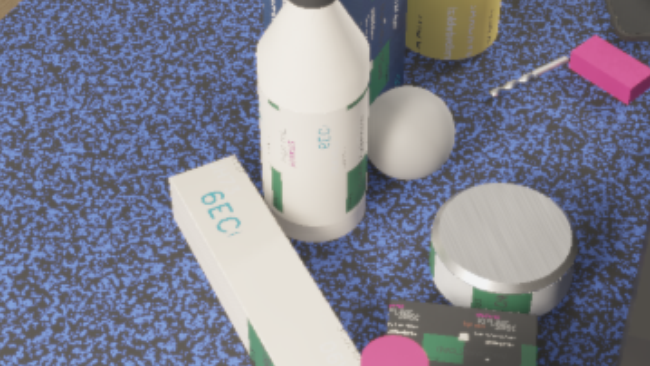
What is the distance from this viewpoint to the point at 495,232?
30.62 inches

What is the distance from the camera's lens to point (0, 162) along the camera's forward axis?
867 mm

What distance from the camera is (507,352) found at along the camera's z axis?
0.728 metres

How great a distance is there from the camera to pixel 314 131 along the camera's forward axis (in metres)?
0.749

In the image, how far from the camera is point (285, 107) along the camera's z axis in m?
0.741

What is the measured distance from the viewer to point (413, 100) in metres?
0.819

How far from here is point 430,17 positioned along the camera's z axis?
90.2cm

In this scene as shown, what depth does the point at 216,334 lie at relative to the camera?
77.2 cm
